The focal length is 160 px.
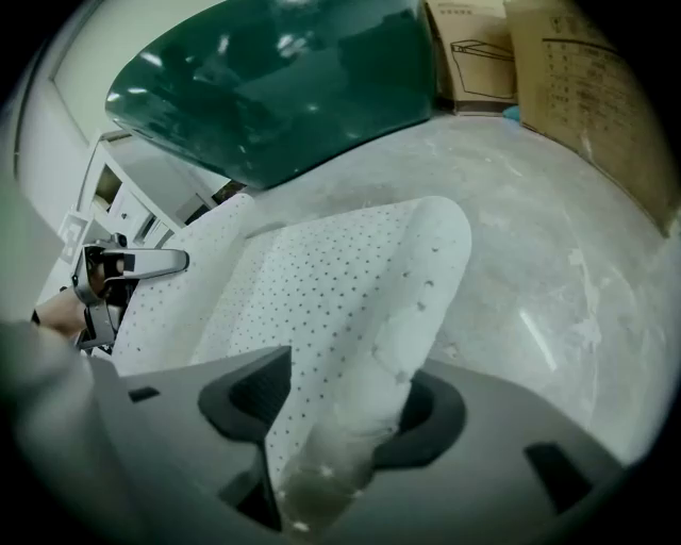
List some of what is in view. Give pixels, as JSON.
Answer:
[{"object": "smaller cardboard box", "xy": [472, 53]}]

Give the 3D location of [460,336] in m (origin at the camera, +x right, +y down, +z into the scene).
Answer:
(0.096, 0.049, 0.098)

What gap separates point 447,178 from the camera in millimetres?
205

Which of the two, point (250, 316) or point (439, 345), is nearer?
point (439, 345)

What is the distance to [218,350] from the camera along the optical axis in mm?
186

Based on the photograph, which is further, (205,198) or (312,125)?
(205,198)

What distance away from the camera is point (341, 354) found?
12.8 centimetres

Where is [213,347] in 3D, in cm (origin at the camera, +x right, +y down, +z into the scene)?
(-17.8, 11.1, 19.4)

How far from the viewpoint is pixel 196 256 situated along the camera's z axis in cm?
16.6

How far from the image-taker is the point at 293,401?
118 mm

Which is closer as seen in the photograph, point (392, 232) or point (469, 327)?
point (469, 327)

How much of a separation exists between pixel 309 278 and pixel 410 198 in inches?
7.21

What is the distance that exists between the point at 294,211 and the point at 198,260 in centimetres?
22.2

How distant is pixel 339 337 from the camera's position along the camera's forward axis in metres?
0.137

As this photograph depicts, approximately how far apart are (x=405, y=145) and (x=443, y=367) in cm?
48.9

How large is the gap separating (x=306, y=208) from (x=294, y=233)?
0.274 feet

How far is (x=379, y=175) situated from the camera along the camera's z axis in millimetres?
286

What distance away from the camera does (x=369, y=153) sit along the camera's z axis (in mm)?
382
